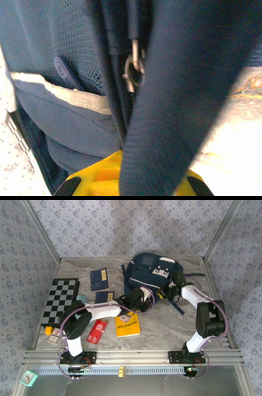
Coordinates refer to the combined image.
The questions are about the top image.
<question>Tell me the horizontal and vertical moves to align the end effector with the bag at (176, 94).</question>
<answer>right 1.9 cm; up 4.3 cm</answer>
